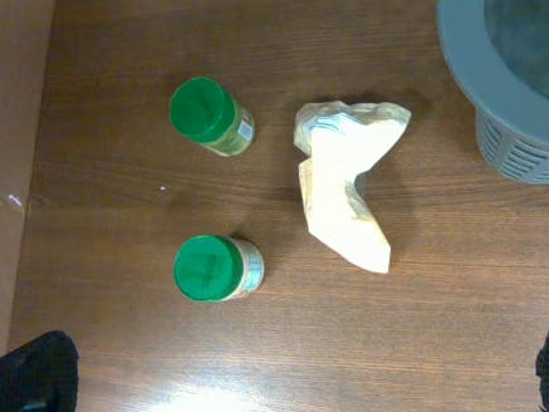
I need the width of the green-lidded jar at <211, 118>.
Best guess: 0.060 m.
